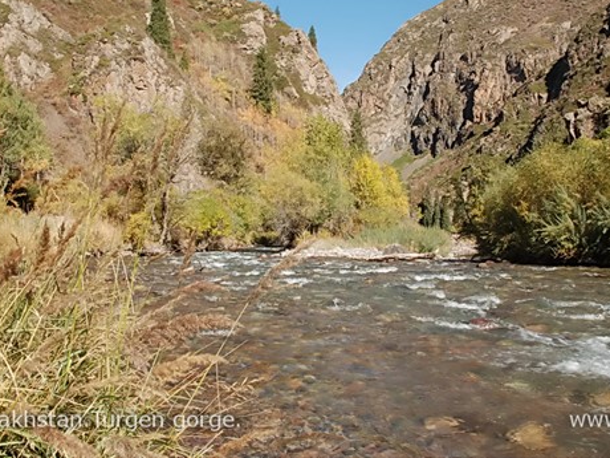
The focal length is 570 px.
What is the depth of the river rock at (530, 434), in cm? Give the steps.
Edges: (506, 435), (552, 435)
True size ≈ 36.7 cm
Size in the image = 552 − 506 = 46 px
Distance = focal length × true size ÷ size in the image = 570 × 36.7 ÷ 46 = 454.8 cm
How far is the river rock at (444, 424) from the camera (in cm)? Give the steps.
Edges: (423, 424), (461, 423)
True size ≈ 32.4 cm
Size in the image = √((461 − 423)² + (424 − 423)²) = 38 px
Distance = focal length × true size ÷ size in the image = 570 × 32.4 ÷ 38 = 486.0 cm
